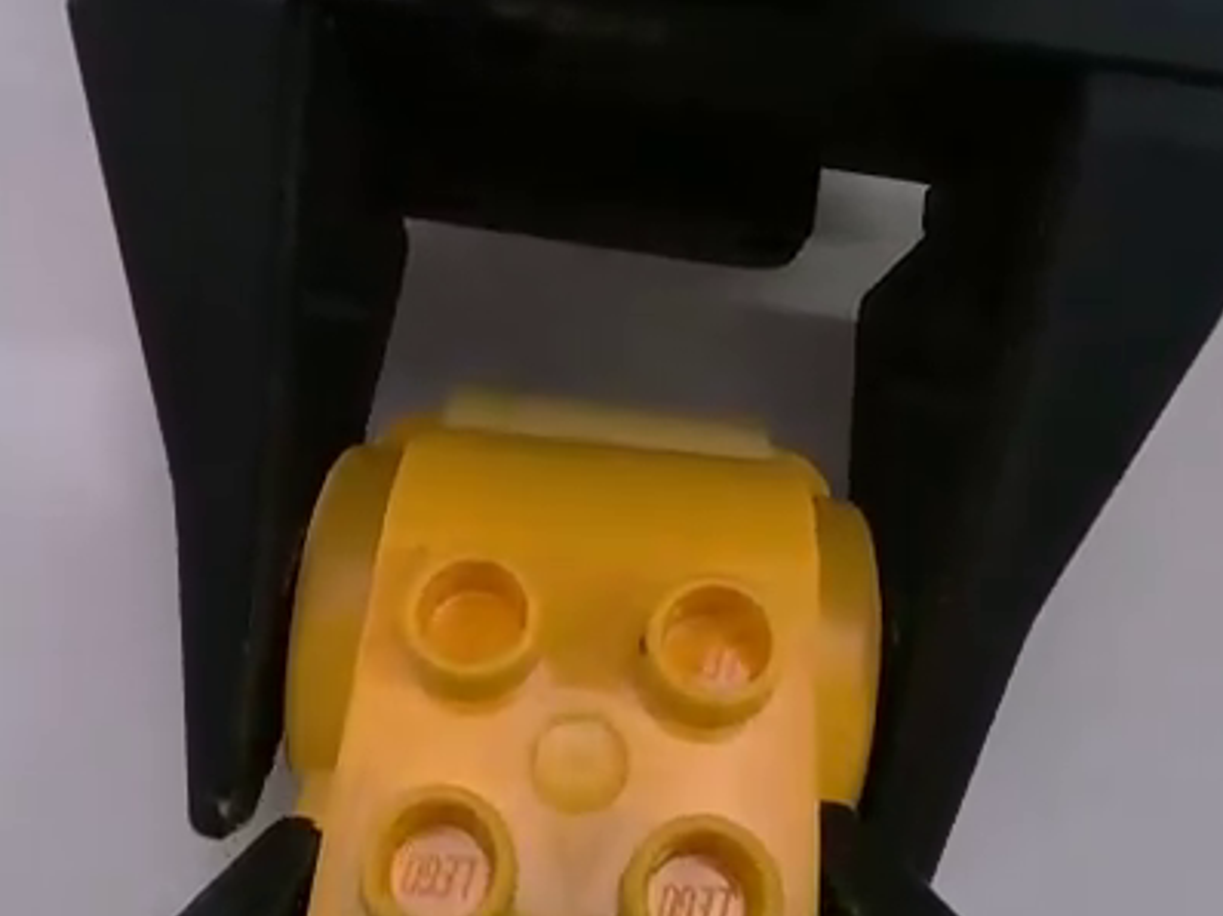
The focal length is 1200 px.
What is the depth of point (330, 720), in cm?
9.4
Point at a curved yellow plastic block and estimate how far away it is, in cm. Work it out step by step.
Pixel: (588, 631)
Edge pixels: (305, 781), (848, 798)
Span in the image = √((848 − 305)² + (798 − 781)²) = 543 px
Actual span ≈ 4.2 cm
Depth = focal length × actual span ÷ span in the image = 1200 × 4.2 ÷ 543 = 9.3 cm
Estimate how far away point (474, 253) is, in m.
0.17
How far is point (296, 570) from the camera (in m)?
0.11
